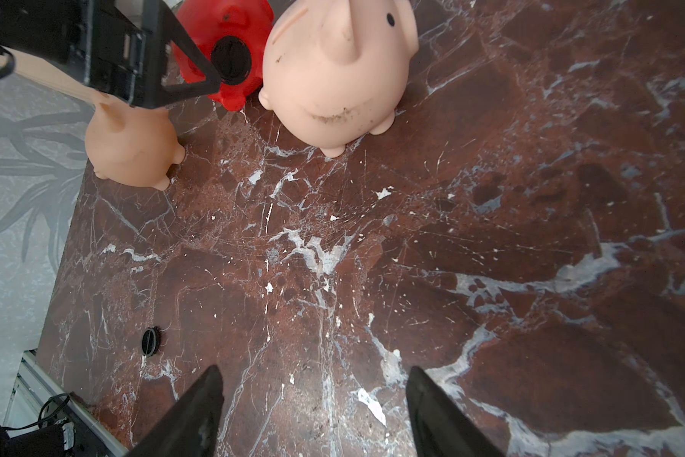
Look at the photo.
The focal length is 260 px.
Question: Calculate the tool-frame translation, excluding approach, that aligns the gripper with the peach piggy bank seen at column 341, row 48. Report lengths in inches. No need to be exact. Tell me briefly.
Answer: Go 1 in to the right and 4 in up.

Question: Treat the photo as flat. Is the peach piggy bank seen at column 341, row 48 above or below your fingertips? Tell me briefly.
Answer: In the photo, the peach piggy bank seen at column 341, row 48 is above the fingertips.

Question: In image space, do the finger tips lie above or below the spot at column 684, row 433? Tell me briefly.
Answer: The finger tips appear above the spot at column 684, row 433 in the image.

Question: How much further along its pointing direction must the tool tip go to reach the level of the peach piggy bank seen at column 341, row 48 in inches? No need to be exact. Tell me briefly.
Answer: About 5 in.

